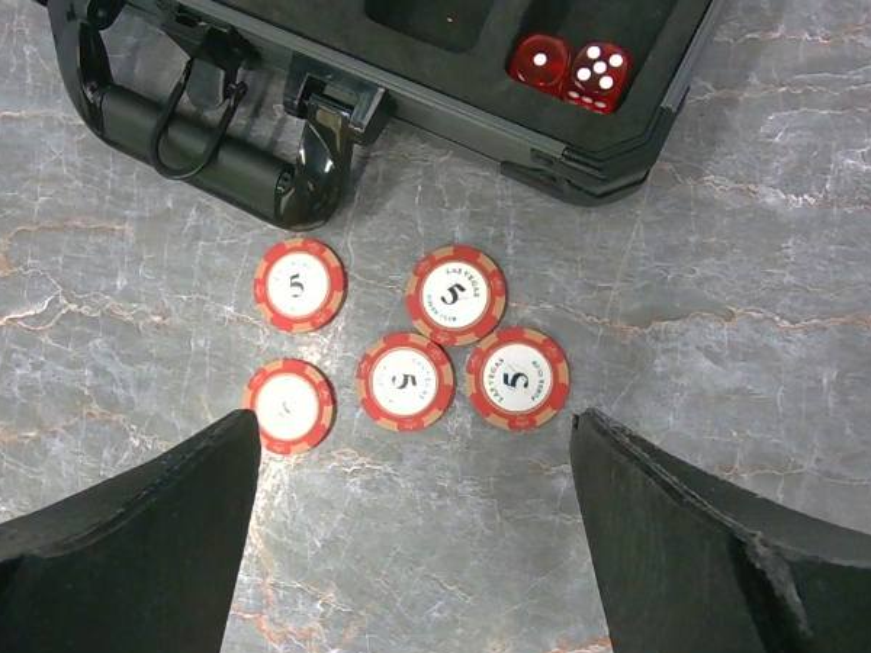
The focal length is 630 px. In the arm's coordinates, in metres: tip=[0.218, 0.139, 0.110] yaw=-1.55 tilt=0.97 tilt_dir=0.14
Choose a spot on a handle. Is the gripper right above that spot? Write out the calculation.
Handle: pixel (289, 192)
Where the gripper would land: (462, 410)
Gap right in the picture ≈ -0.063 m
Gap up in the picture ≈ 0.083 m
Picture right, in the arm's axes = (cos(yaw), sin(yaw)) = (cos(-1.55), sin(-1.55)) = (0.021, -1.000)
Picture up, in the arm's axes = (-sin(yaw), cos(yaw)) = (1.000, 0.021)
Move = gap right · picture right + gap up · picture up = -0.063 · (0.021, -1.000) + 0.083 · (1.000, 0.021) = (0.082, 0.065) m
New position = tip + move = (0.218, 0.139) + (0.082, 0.065) = (0.300, 0.204) m
Distance to move = √(0.082² + 0.065²) = 0.105 m
Lined up (within 0.02 m)? 0.105 ≥ 0.02, so no
